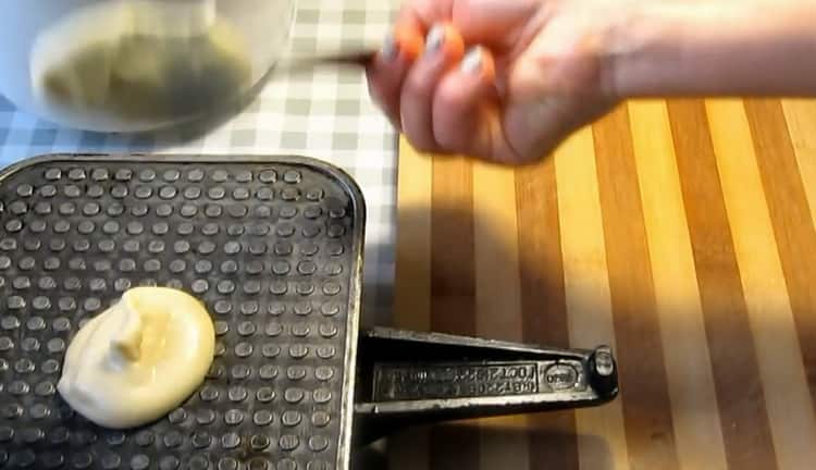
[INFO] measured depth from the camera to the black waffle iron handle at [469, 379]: 0.85 m
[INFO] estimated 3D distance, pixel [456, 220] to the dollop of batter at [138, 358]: 0.26 m
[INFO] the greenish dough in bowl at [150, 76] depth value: 0.92 m
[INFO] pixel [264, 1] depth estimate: 0.95 m
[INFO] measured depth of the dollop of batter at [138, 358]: 0.80 m
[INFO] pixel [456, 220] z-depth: 0.99 m
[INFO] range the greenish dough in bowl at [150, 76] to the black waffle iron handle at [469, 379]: 0.25 m
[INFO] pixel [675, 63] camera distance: 0.82 m
